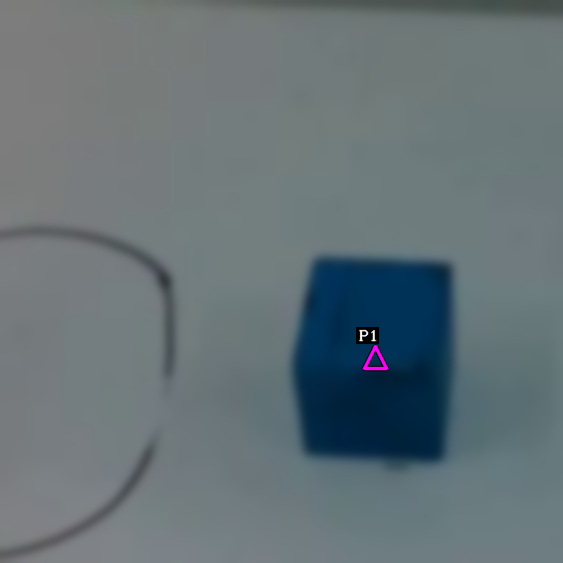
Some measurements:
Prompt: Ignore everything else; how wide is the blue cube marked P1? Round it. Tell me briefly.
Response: Close to 5 cm.

